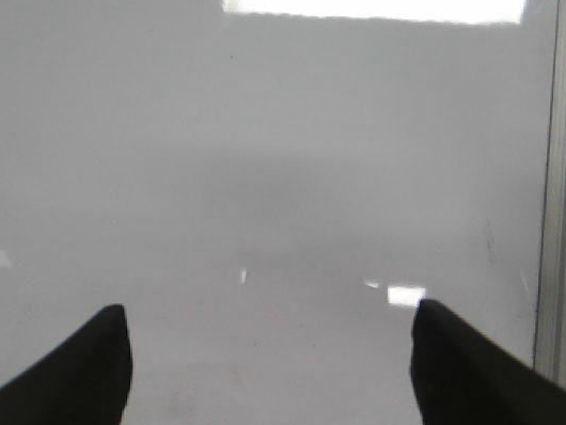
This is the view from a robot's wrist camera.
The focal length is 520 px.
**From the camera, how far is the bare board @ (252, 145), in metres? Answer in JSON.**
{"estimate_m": 0.288}

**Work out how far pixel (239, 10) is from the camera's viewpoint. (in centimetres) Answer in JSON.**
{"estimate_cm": 28.9}

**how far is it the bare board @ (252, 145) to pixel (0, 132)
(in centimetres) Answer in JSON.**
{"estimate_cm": 14.4}

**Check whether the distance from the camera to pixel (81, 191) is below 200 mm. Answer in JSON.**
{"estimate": false}

